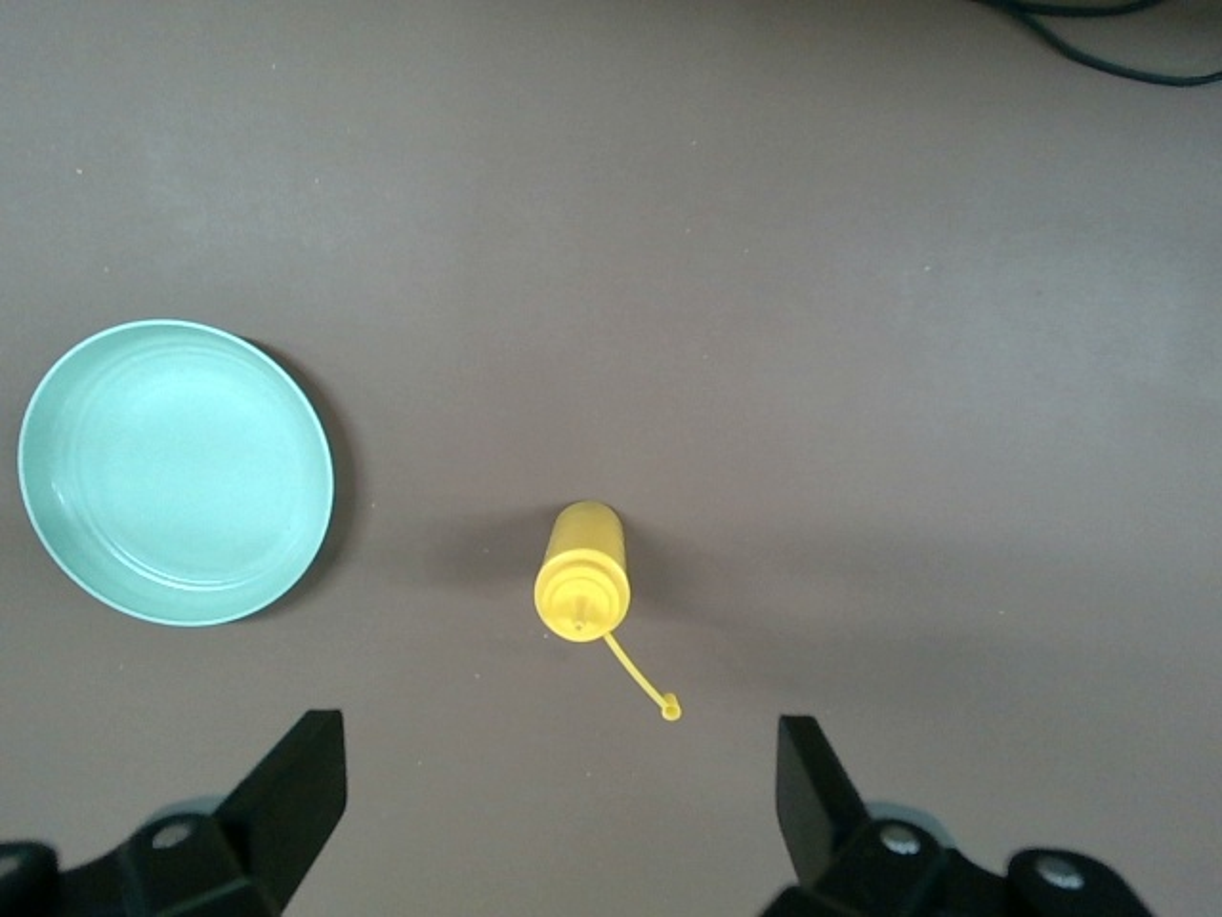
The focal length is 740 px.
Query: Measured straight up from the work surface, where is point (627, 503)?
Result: 0.0 in.
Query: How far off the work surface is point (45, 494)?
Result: 0.8 in.
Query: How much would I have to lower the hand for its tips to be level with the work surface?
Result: 13.3 in.
